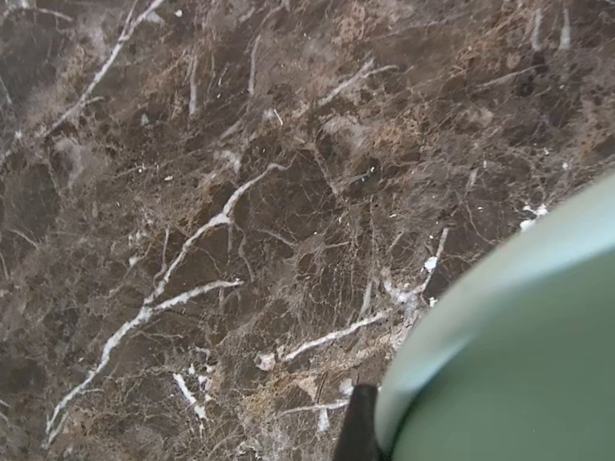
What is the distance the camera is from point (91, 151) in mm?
372

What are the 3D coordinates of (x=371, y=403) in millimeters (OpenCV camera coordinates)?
(14, 33, 87)

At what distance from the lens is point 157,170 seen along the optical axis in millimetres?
344

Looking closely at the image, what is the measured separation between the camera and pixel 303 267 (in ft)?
0.96

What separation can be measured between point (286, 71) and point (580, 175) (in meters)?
0.21

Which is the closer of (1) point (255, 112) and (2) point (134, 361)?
(1) point (255, 112)

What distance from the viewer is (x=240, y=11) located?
0.30 meters

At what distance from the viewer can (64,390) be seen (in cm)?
40.1

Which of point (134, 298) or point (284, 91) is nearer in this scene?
point (284, 91)

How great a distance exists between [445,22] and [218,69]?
0.566 ft

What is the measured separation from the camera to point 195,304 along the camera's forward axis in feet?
1.10

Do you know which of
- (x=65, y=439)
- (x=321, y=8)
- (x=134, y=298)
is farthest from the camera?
(x=65, y=439)

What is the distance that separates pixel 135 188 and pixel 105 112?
67mm

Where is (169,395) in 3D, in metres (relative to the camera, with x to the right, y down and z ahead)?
(-0.100, 0.115, 0.352)

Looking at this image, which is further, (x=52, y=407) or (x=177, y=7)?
(x=52, y=407)

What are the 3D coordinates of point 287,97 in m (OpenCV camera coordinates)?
(-0.013, -0.090, 0.288)

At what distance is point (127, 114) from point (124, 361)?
18.6 cm

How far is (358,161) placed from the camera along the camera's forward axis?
0.27 m

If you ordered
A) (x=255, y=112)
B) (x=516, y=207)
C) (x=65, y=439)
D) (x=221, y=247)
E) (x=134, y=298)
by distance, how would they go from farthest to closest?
(x=65, y=439) > (x=134, y=298) > (x=221, y=247) > (x=255, y=112) > (x=516, y=207)

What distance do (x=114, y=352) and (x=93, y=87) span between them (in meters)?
0.20

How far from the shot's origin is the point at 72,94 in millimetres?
379

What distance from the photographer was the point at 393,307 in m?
0.27

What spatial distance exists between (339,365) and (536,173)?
0.18m
